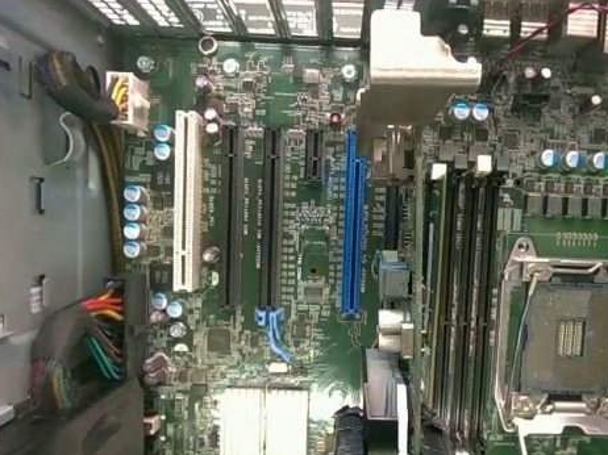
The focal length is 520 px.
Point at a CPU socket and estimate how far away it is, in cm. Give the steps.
Location: (570, 341)
Endpoints: (567, 426), (572, 258)
Apparent size = √((572 - 567)² + (426 - 258)²) = 168 px
Real size ≈ 8.7 cm
Distance from the camera = focal length × real size / apparent size = 520 × 8.7 / 168 = 26.9 cm
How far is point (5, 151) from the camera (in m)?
0.181
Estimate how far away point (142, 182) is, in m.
0.257
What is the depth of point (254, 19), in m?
0.229
